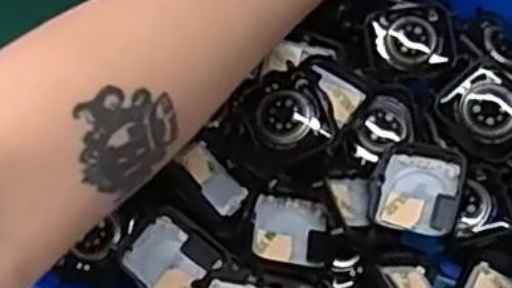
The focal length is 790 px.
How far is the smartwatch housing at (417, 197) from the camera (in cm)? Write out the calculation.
Edges: (370, 190), (463, 190)
Real size: about 4.0 cm
Apparent size = 463 - 370 = 93 px
Depth = focal length * real size / apparent size = 790 * 4.0 / 93 = 34.0 cm
